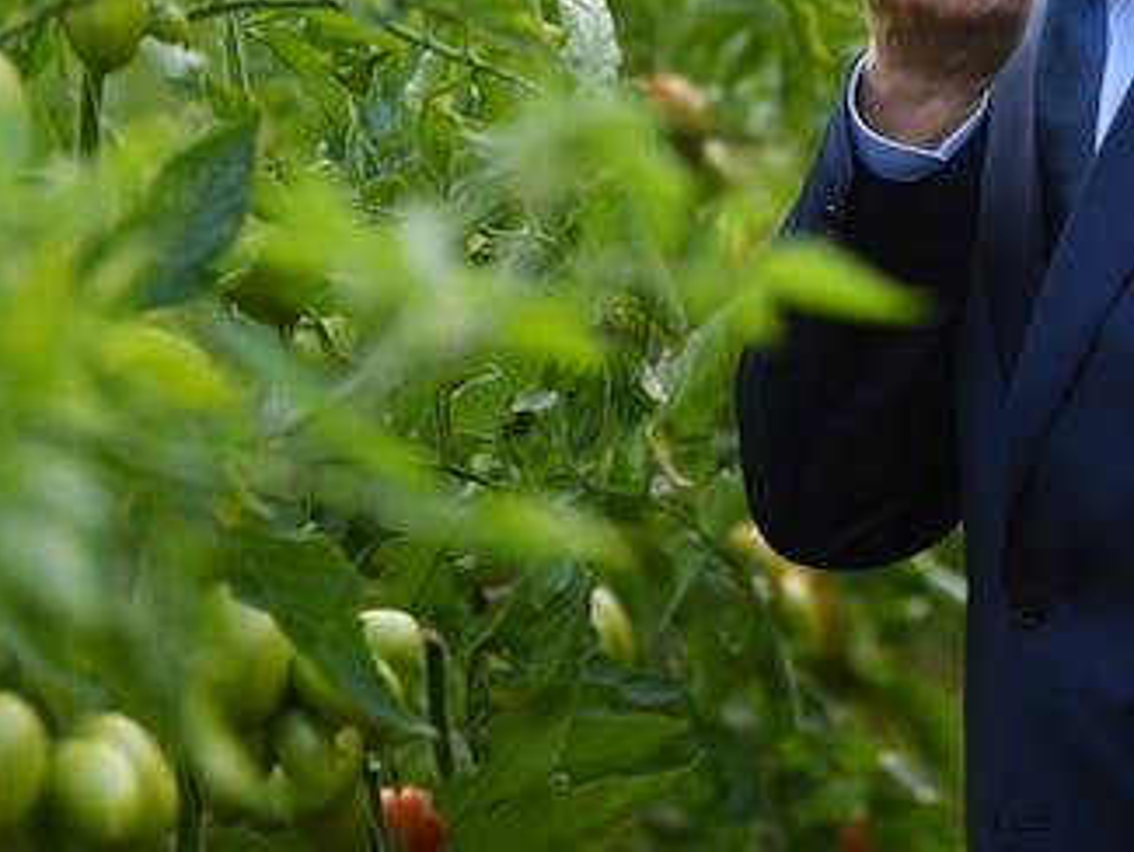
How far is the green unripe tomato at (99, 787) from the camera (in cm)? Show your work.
Opposite edges: (99, 737), (99, 851)
Real span ≈ 4.3 cm
Apparent span = 851 - 737 = 114 px
Focal length ≈ 11190 px
Distance from the camera = focal length · real span / apparent span = 11190 · 4.3 / 114 = 422.1 cm
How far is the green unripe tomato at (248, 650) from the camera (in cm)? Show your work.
Opposite edges: (239, 598), (240, 730)
Real span ≈ 5.1 cm
Apparent span = √((240 - 239)² + (730 - 598)²) = 132 px
Distance from the camera = focal length · real span / apparent span = 11190 · 5.1 / 132 = 432.3 cm
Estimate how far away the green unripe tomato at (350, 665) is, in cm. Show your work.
Opposite edges: (293, 635), (419, 635)
Real span ≈ 5.2 cm
Apparent span = 419 - 293 = 126 px
Distance from the camera = focal length · real span / apparent span = 11190 · 5.2 / 126 = 461.8 cm
